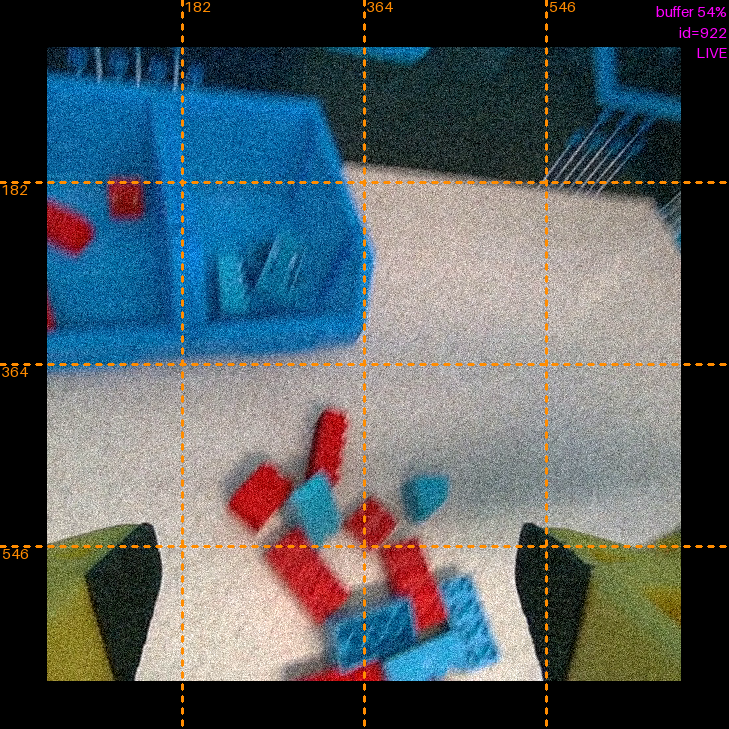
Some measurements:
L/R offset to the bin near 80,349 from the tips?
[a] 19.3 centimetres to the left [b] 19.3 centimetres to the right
a
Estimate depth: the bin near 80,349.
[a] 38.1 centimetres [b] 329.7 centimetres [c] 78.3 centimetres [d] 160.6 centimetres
a
